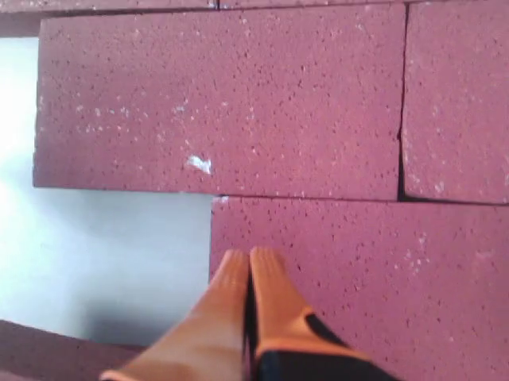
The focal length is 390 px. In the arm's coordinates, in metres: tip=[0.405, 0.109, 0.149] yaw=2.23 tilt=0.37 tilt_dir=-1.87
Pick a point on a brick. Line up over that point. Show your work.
Brick: pixel (283, 97)
Where the gripper would land: (292, 216)
Gap right in the image ≈ -0.008 m
Gap up in the image ≈ 0.073 m
Image right, in the arm's axes = (cos(yaw), sin(yaw)) = (cos(2.23), sin(2.23)) = (-0.612, 0.790)
Image up, in the arm's axes = (-sin(yaw), cos(yaw)) = (-0.790, -0.612)
Move = gap right × image right + gap up × image up = -0.008 × (-0.612, 0.790) + 0.073 × (-0.790, -0.612) = (-0.053, -0.051) m
Goal = tip + move = (0.405, 0.109) + (-0.053, -0.051) = (0.352, 0.058) m
Length of the move = √((-0.053)² + (-0.051)²) = 0.074 m
Already lined up (within 0.02 m)? 0.074 ≥ 0.02, so no
